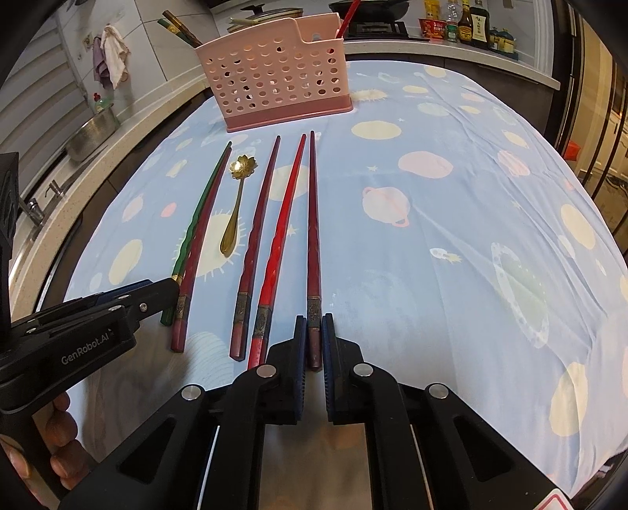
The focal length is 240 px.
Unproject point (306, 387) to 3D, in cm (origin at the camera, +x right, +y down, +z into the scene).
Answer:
(-0.5, 6.1, 10.9)

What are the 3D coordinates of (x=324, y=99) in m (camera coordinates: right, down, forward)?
(0.011, -0.212, 0.263)

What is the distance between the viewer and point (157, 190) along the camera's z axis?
0.25 meters

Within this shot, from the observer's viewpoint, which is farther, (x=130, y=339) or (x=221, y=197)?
(x=221, y=197)

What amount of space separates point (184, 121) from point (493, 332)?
2.079 feet

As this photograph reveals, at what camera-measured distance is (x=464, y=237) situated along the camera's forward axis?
0.14 m

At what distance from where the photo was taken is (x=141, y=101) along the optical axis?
605 millimetres

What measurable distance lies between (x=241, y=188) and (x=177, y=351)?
0.15 metres

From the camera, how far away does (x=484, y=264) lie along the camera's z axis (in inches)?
4.91

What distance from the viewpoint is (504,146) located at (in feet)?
0.62

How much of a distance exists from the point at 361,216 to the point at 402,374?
0.344ft

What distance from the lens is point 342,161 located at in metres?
0.20

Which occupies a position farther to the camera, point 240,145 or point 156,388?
point 240,145

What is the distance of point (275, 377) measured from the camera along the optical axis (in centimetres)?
7.6

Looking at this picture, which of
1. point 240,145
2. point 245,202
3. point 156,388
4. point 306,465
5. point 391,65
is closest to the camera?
point 306,465

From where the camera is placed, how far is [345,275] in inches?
5.52

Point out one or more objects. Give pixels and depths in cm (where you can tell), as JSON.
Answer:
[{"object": "holder", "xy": [278, 74], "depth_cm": 23.0}, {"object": "spoon", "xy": [237, 200], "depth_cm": 19.9}, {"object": "bright red chopstick", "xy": [281, 232], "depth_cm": 16.6}, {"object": "metal pot", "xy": [92, 133]}]

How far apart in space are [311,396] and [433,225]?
5.05 inches
